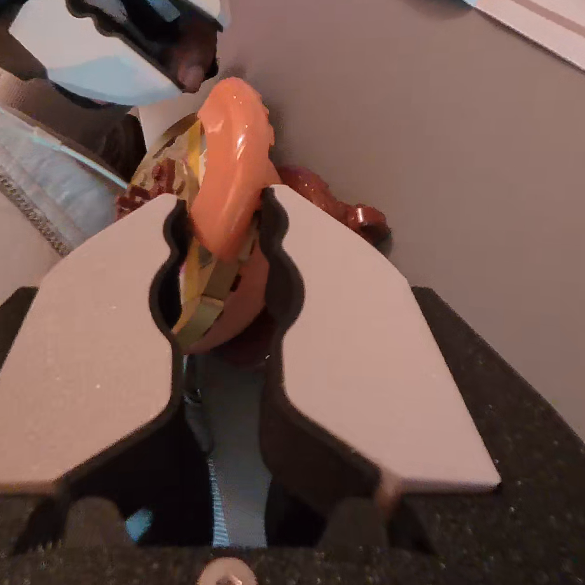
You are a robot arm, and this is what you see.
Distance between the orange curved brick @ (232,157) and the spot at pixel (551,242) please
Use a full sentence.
Going straight from the orange curved brick @ (232,157) to the spot at pixel (551,242) covers 84 millimeters.
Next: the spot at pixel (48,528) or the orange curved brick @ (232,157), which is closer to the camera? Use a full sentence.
For the spot at pixel (48,528) versus the orange curved brick @ (232,157), closer to the camera is the spot at pixel (48,528).
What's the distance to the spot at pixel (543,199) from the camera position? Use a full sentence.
The distance from the camera to the spot at pixel (543,199) is 142 millimeters.
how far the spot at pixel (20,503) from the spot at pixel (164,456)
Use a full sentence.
The segment joining the spot at pixel (20,503) and the spot at pixel (164,456) has a length of 19 millimeters.
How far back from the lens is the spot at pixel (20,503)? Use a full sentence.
The spot at pixel (20,503) has a depth from the camera of 60 millimeters.
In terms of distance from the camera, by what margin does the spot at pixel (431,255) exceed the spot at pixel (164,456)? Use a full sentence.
The extra depth of the spot at pixel (431,255) over the spot at pixel (164,456) is 90 millimeters.
